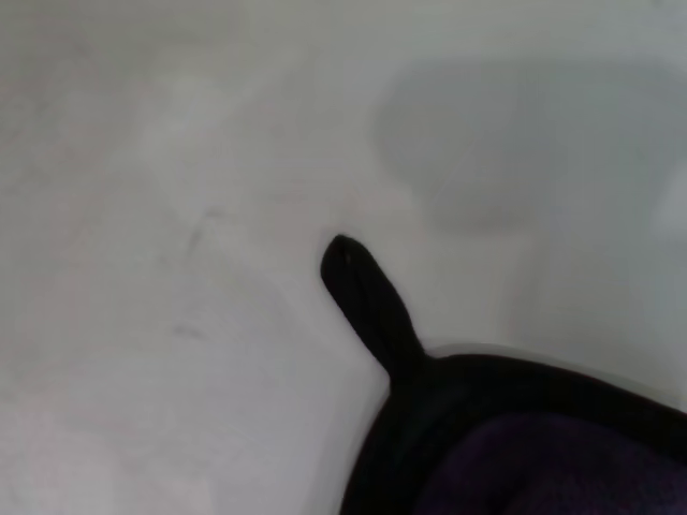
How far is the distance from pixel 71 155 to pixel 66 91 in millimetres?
20

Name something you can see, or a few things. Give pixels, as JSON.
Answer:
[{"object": "table", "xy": [161, 267]}]

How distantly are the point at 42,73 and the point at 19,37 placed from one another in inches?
0.50

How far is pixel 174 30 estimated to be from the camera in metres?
0.207

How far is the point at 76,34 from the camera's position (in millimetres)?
203

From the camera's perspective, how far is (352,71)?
21.5cm

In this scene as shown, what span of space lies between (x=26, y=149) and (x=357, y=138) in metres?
0.103

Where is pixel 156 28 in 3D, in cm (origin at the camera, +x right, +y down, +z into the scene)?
(-6.1, -7.3, 20.6)

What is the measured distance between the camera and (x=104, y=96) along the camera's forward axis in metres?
0.204

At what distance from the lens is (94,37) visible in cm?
20.4

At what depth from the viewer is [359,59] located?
21.5cm

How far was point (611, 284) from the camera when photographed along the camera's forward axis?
8.61 inches

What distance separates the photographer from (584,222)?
220 millimetres

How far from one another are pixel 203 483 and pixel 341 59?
14.2cm

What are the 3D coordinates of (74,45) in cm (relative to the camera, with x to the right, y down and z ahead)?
(-8.5, -6.6, 20.3)
